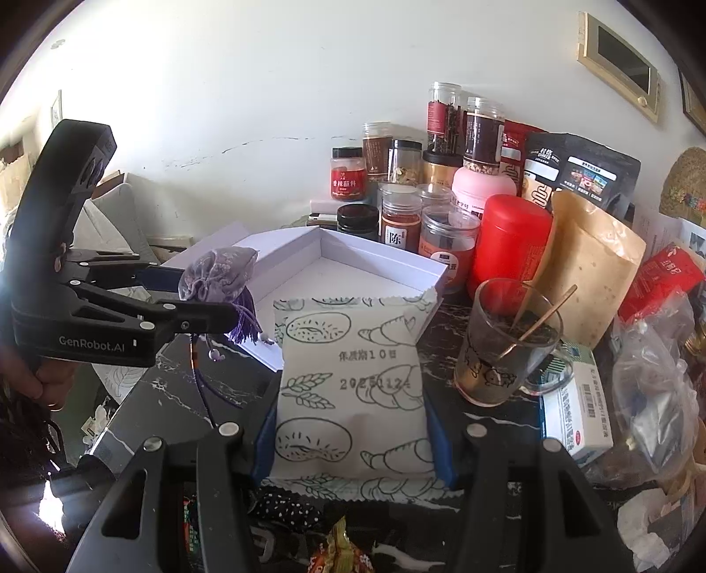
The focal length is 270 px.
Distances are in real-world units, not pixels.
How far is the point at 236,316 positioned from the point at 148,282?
0.09m

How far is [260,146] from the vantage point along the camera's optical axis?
551mm

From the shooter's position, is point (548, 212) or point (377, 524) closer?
point (377, 524)

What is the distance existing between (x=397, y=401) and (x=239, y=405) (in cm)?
22.7

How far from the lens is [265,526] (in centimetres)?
15.4

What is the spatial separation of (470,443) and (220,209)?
82.9 centimetres

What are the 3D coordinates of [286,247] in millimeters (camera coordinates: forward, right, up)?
(396, -97, 86)

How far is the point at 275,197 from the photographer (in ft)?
2.07

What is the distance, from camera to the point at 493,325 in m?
0.19

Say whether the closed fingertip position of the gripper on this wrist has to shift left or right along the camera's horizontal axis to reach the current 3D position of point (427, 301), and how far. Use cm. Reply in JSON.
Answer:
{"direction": "right", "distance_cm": 3.5}

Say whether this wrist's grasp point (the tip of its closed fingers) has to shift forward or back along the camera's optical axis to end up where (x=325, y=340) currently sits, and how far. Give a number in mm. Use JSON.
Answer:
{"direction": "back", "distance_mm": 20}

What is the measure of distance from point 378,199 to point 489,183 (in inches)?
9.21

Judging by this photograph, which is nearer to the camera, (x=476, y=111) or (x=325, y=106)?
(x=476, y=111)

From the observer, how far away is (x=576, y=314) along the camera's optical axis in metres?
0.26

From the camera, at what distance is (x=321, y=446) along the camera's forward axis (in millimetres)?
83

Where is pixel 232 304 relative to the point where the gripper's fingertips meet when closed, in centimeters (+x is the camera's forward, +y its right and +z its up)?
(3.3, -7.7, 3.7)

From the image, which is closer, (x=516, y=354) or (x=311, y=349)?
(x=311, y=349)

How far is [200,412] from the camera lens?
0.25 metres

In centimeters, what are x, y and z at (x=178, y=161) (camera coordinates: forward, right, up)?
(63.4, -53.8, 44.6)

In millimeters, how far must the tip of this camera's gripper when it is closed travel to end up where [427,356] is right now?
201

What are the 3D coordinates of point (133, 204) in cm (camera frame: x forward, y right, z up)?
(66.8, -75.9, 35.0)

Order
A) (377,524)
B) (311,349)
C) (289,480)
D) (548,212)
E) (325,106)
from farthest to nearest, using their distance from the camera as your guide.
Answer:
(325,106) → (548,212) → (377,524) → (311,349) → (289,480)

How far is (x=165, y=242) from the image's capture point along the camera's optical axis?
0.86 m

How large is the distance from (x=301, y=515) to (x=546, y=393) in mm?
269

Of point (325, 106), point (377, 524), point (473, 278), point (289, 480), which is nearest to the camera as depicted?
point (289, 480)

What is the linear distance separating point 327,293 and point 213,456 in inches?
13.34

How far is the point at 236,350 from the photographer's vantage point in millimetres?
316
